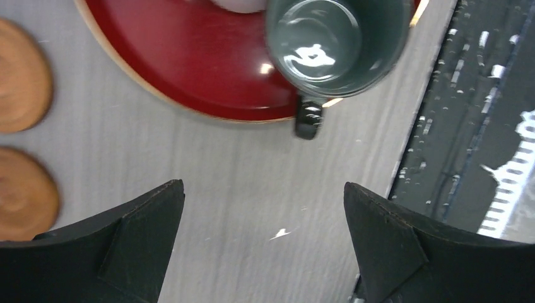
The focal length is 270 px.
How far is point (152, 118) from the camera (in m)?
0.27
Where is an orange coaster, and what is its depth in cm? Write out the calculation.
Position in the image: (24, 71)
Edges: (26, 33), (26, 129)
Size in the image = 129 − 33 = 96 px
Physical size ≈ 9.0 cm
Depth = focal length × physical size ÷ size in the image = 270 × 9.0 ÷ 96 = 25.3 cm
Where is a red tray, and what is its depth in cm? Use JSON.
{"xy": [184, 45], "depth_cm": 25.1}
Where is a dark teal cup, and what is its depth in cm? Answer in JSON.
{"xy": [337, 39], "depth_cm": 24.0}
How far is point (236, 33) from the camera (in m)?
0.25
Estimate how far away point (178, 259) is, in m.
0.31
